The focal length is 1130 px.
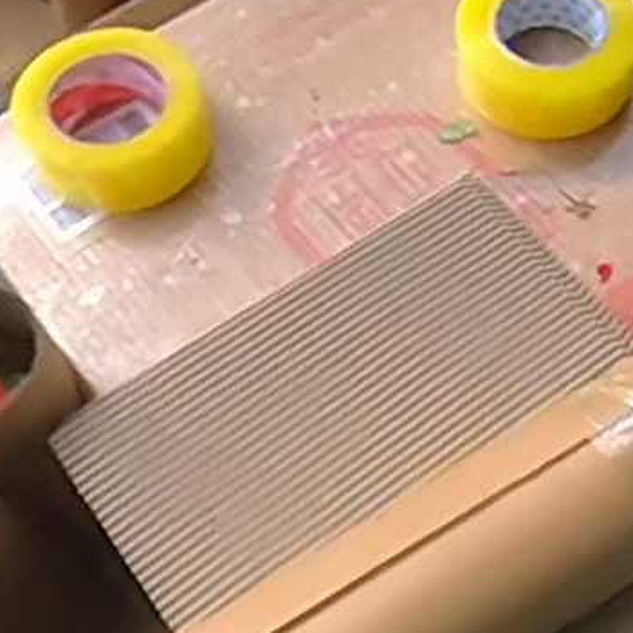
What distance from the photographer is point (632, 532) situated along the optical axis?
536 millimetres

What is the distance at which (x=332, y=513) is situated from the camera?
0.658 m

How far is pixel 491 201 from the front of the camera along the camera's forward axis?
2.430 ft

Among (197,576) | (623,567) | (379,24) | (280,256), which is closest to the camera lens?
(623,567)

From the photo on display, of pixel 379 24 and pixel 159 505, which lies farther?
pixel 379 24

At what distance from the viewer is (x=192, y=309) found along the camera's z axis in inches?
29.48

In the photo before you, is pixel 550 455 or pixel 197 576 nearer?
pixel 550 455

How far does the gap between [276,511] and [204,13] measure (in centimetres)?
39.9

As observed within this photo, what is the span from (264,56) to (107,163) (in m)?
0.161

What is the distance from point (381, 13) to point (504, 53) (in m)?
0.131

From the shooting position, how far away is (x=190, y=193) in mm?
794

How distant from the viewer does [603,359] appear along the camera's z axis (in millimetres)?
664

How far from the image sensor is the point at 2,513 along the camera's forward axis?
67.3 cm

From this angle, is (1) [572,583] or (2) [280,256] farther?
(2) [280,256]

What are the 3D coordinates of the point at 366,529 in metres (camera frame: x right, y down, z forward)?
(0.028, 0.116, 0.618)

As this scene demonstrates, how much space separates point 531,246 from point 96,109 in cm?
33.1

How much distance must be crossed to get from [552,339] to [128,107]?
357 mm

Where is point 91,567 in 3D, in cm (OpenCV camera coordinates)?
(-13.5, 15.2, 70.5)

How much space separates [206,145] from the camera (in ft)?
2.634

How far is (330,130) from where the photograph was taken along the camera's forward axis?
815 mm

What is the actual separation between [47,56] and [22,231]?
0.118 m

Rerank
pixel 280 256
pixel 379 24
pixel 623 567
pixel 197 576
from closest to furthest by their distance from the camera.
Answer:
pixel 623 567 → pixel 197 576 → pixel 280 256 → pixel 379 24

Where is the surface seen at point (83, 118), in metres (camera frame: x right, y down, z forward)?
(-0.165, -0.142, 0.836)
